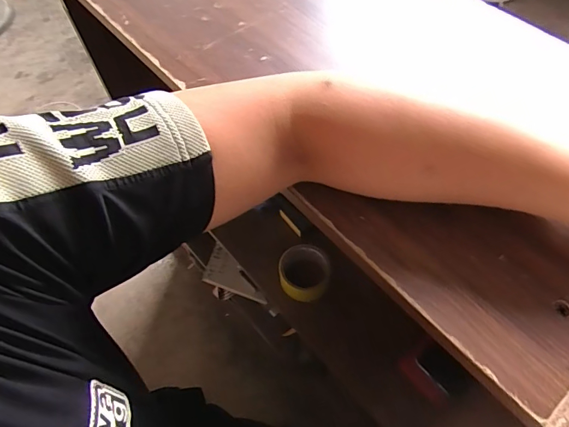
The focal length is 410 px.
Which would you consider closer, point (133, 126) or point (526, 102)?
point (133, 126)

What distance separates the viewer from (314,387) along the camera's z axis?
1033mm

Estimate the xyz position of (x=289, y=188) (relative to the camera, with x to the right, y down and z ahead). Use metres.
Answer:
(0.004, -0.022, 0.359)

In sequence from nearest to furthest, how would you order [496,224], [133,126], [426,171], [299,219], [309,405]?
[133,126]
[426,171]
[496,224]
[299,219]
[309,405]

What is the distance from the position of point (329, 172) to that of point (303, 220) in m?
0.463

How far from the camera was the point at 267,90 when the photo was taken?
1.033 feet

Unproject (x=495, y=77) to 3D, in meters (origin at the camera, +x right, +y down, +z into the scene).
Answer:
(0.253, -0.164, 0.498)

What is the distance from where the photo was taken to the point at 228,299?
3.890 ft

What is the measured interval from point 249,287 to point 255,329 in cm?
13.1

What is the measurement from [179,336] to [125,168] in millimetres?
1013

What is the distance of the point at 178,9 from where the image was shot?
1.637 ft

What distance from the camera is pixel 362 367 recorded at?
697mm

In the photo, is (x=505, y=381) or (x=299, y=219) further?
(x=299, y=219)

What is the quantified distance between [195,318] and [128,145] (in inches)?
39.84

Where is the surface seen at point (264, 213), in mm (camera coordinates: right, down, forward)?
(-39, 1, 818)

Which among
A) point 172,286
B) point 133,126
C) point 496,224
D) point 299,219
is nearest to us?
point 133,126

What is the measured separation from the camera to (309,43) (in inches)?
18.37

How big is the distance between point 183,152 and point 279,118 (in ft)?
0.250

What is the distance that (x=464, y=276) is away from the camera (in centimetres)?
31.6

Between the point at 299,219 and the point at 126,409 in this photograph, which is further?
the point at 299,219

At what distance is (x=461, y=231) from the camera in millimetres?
329

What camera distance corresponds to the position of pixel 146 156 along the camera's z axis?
0.875ft

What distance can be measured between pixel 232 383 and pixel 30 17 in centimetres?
179.4
